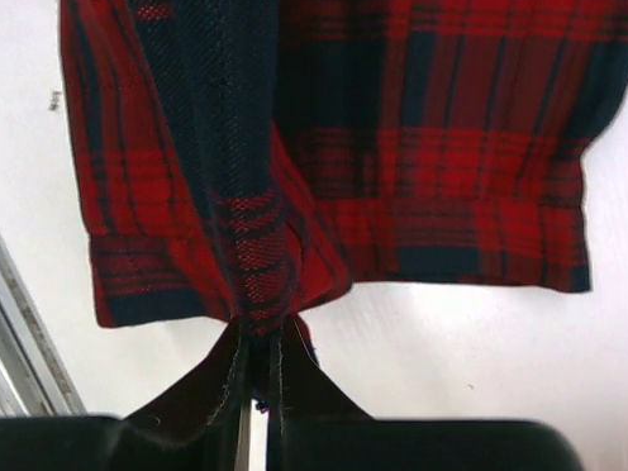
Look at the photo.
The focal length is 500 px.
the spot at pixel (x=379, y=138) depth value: 0.261 meters
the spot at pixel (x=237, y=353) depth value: 0.107 meters
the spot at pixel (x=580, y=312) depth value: 0.281 meters
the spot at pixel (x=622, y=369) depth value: 0.285 meters
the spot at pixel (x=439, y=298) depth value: 0.285 meters
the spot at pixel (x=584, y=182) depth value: 0.265 meters
